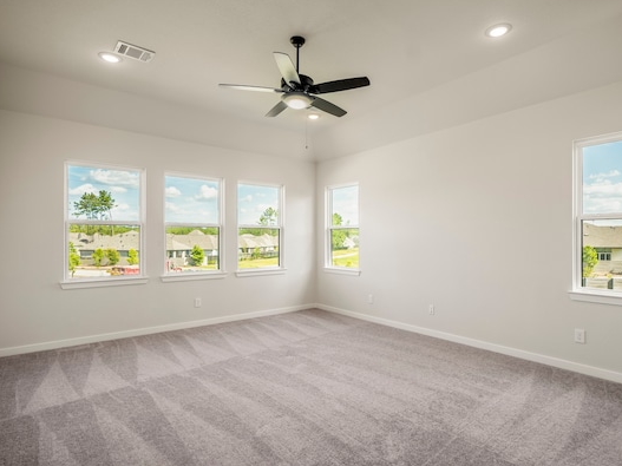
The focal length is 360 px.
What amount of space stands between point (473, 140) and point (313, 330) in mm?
3235

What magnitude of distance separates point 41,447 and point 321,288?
15.1ft

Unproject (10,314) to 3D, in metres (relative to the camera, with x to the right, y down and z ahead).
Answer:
(-3.29, 0.90, 4.18)

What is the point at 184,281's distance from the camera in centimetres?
527

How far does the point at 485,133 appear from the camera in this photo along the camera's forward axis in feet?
13.5

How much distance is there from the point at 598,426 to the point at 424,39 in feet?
10.7

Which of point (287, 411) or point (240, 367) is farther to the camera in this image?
point (240, 367)

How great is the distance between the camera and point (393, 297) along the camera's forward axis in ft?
17.0

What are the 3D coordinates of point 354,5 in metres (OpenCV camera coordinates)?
(0.33, -1.67, 2.66)

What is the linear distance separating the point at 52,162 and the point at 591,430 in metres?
5.77

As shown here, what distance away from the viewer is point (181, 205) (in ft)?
17.6

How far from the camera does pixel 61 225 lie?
4.46 m

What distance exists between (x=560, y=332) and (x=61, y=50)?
545 cm

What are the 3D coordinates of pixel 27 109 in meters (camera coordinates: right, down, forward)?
(-3.11, -1.36, 4.23)

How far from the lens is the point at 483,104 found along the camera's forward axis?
3.93 meters

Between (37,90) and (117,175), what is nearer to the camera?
(37,90)

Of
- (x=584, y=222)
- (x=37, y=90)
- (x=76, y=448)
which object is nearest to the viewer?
(x=76, y=448)

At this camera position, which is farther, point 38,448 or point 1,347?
point 1,347

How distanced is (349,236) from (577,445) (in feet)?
14.0

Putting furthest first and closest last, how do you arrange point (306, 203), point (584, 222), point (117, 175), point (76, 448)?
point (306, 203)
point (117, 175)
point (584, 222)
point (76, 448)

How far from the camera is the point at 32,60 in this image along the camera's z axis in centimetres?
365

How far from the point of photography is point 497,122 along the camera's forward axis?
4003mm

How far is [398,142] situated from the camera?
514 centimetres
